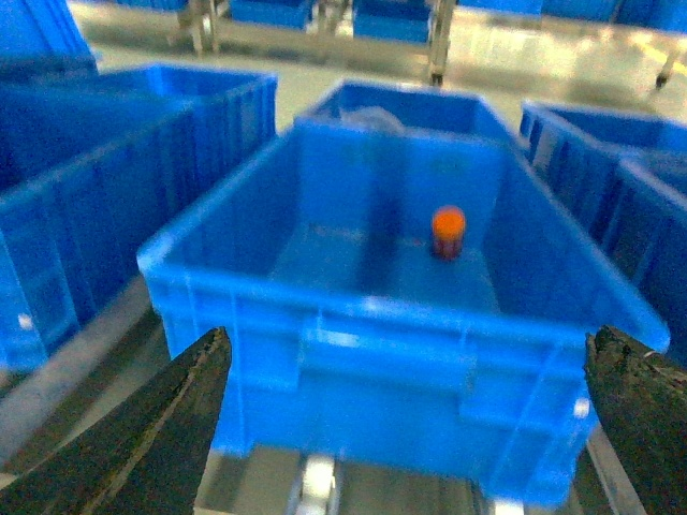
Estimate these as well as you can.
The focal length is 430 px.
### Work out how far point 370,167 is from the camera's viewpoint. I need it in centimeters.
63 cm

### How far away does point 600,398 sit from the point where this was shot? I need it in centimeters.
9 cm

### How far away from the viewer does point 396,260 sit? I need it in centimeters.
64 cm

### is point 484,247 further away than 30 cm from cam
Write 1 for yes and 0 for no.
1

